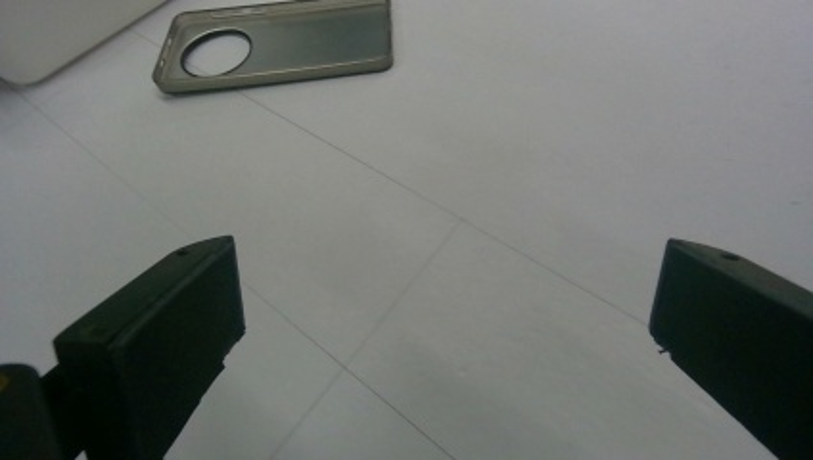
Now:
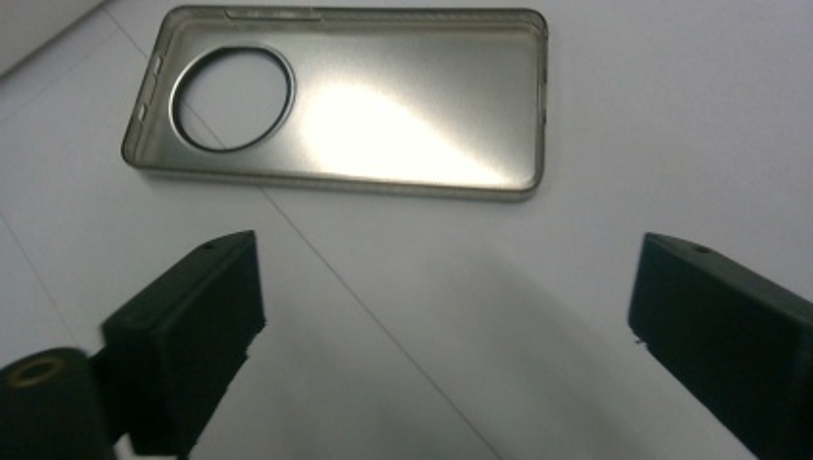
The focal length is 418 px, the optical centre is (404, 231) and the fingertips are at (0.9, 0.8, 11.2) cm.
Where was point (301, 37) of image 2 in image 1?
[255, 22]
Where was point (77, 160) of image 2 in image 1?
[119, 94]
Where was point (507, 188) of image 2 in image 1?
[373, 61]
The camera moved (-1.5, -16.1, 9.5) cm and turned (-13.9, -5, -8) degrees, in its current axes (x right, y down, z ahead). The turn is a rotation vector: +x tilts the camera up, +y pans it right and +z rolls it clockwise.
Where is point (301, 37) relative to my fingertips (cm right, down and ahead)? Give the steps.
Match in image 1: (255, 22)
Lens distortion: small
Corrected for the turn = (255, 22) rotated by (13.9, 5, 8) degrees = (315, -138)
Disparity in y = -138 - 37 = -175 px
Pixels from centre = -138 - 231 = -369 px
Depth = (focal length * move down - pixels from centre * move ahead) / disparity = (418 * (-16.1) - (-369) * 9.5) / (-175) = (-6729.8 - (-3505.5)) / (-175) = -3224.3 / (-175) = 18.4 cm
Right of the camera = (x - centre x) * depth / focal length = (301 - 404) * 18.4 / 418 = -4.5 cm
Down from the camera = (y - centre y) * depth / focal length = (37 - 231) * 18.4 / 418 = -8.5 cm
Offset = (right, down, depth) - fingertips = (-4.5, -8.5, 18.4) - (0.9, 0.8, 11.2) = (-5.4, -9.3, 7.2) cm
Between the fingers? no
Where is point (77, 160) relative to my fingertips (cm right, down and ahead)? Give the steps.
Match in image 1: (119, 94)
Lens distortion: small
Corrected for the turn = (119, 94) rotated by (13.9, 5, 8) degrees = (168, -60)
Disparity in y = -60 - 160 = -220 px
Pixels from centre = -60 - 231 = -291 px
Depth = (focal length * move down - pixels from centre * move ahead) / disparity = (418 * (-16.1) - (-291) * 9.5) / (-220) = (-6729.8 - (-2764.5)) / (-220) = -3965.3 / (-220) = 18.0 cm
Right of the camera: about -14.3 cm
Down from the camera: about -3.1 cm
Offset = (right, down, depth) - fingertips = (-14.3, -3.1, 18.0) - (0.9, 0.8, 11.2) = (-15.2, -3.9, 6.8) cm
Between the fingers? no
